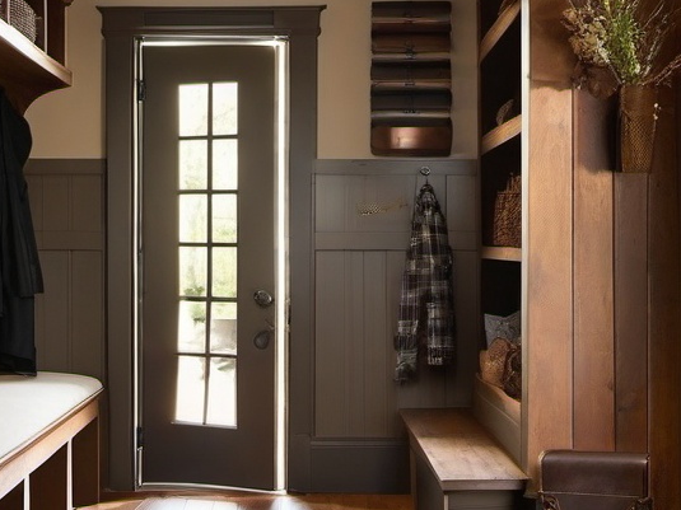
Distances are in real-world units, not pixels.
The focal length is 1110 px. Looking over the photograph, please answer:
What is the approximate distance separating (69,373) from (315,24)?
6.60 feet

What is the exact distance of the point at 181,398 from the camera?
5.32 metres

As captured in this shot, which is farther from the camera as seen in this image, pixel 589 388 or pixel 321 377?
pixel 321 377

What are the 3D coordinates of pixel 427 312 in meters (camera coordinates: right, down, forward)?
(0.40, 0.26, 5.12)

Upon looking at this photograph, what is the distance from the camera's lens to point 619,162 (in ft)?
11.4

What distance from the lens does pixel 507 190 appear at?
444cm

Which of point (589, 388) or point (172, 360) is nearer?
point (589, 388)

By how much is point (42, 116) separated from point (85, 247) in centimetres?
66

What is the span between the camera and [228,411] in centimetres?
531

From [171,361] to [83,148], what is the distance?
1.11 m

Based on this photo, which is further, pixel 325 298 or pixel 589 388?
pixel 325 298

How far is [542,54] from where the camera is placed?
3.56 meters

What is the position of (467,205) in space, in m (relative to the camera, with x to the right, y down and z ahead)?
(0.59, -0.23, 5.25)

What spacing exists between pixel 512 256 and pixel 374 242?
4.28ft

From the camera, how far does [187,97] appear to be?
17.4ft

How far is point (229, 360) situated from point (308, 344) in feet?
1.30

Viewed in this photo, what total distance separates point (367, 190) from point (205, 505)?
1650 mm

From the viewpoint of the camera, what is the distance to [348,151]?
17.3ft

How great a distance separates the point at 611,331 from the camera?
3.52 meters

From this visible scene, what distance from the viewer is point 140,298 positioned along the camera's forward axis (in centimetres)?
529

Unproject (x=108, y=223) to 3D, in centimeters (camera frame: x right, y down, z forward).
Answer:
(-110, -15, 521)
